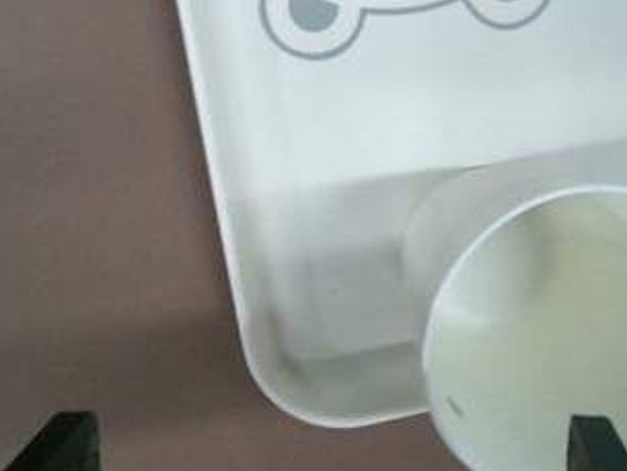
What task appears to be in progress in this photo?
The gripper appears to be positioned to handle a white cup at a tray.
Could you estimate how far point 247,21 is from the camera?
236 millimetres
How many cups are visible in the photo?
One cup
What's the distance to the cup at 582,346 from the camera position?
242 millimetres
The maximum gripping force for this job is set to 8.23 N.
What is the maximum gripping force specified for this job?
The maximum gripping force is specified as 8.23 N.
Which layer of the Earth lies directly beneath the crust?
The mantle lies directly beneath the Earth's crust.
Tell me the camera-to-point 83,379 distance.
264 millimetres
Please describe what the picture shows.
The picture shows a white cup on a white tray with a grey line drawing, resting on a brown surface, with two dark gripper tips at the lower edge.
